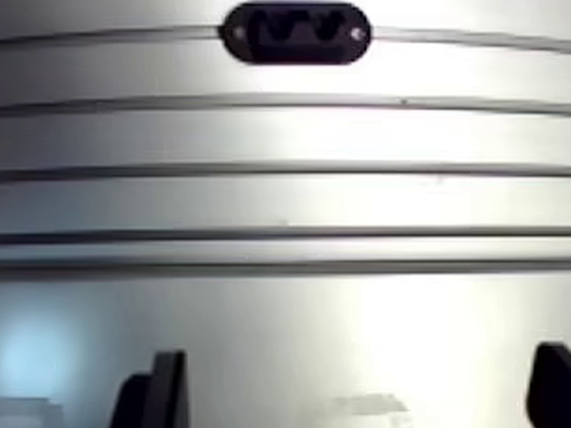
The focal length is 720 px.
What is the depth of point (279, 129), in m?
0.509
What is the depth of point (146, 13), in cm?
47.6
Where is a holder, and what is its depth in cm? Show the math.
Location: (294, 30)
Edges: (218, 32), (371, 32)
Size in the image = 371 − 218 = 153 px
True size ≈ 10.7 cm
Distance from the camera = focal length × true size ÷ size in the image = 720 × 10.7 ÷ 153 = 50.4 cm
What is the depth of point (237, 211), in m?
0.531
